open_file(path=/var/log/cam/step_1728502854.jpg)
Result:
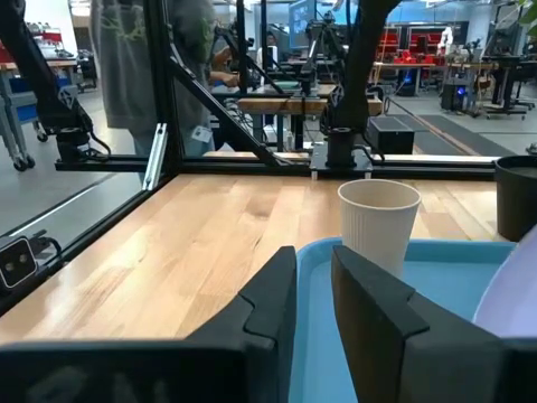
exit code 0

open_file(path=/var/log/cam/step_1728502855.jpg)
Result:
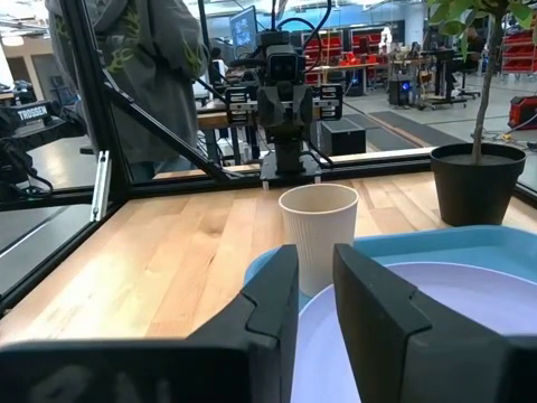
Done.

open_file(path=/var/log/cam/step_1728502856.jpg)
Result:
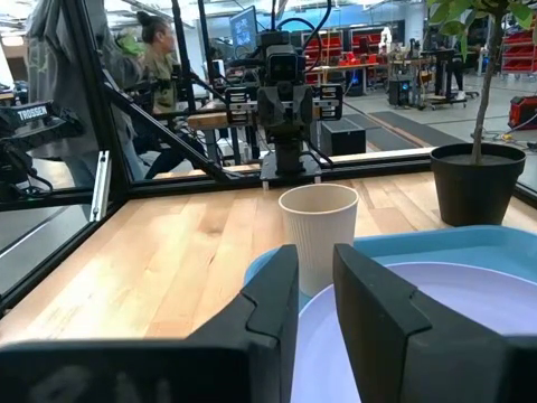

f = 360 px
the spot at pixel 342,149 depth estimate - 2.393 metres
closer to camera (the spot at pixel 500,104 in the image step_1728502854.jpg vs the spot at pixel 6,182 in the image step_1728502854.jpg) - the spot at pixel 6,182 in the image step_1728502854.jpg
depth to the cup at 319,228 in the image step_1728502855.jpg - 0.337 metres
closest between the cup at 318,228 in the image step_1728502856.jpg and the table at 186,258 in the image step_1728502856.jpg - the cup
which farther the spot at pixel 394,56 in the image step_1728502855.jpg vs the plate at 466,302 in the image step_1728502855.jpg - the spot at pixel 394,56 in the image step_1728502855.jpg
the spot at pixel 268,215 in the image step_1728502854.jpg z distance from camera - 0.576 metres
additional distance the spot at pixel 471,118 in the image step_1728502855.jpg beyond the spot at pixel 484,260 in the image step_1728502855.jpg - 3.597 metres
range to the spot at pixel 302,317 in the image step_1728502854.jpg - 0.348 metres
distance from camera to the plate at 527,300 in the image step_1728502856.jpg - 0.329 metres
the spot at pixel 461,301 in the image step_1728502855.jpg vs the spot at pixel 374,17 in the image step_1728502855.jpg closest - the spot at pixel 461,301 in the image step_1728502855.jpg
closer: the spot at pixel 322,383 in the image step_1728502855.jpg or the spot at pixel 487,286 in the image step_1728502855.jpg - the spot at pixel 322,383 in the image step_1728502855.jpg
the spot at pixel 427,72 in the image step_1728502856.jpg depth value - 4.855 metres
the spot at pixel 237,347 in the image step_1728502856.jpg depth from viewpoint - 0.034 metres
